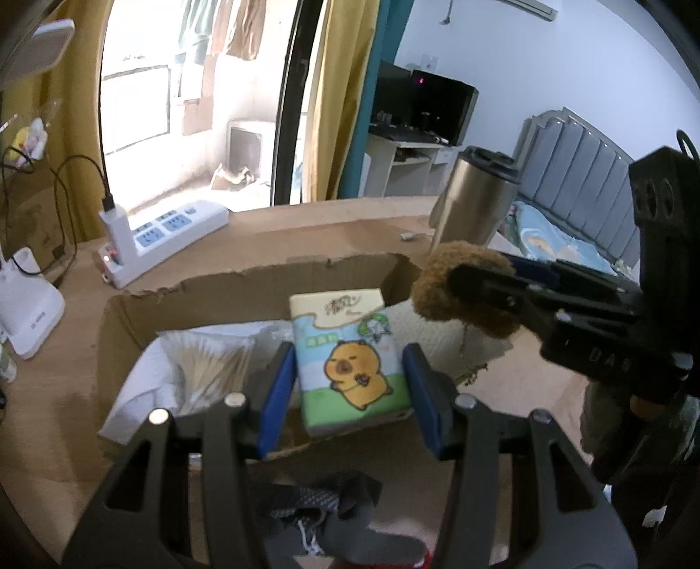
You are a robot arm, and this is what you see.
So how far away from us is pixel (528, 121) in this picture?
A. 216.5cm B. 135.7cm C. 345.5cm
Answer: B
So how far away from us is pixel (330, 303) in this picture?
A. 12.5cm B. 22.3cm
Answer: A
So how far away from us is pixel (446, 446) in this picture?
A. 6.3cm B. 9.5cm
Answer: A
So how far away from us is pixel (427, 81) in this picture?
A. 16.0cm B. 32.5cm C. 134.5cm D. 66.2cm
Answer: C
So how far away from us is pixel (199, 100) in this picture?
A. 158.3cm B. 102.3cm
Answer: A
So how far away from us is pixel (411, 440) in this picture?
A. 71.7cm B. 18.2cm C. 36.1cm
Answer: B
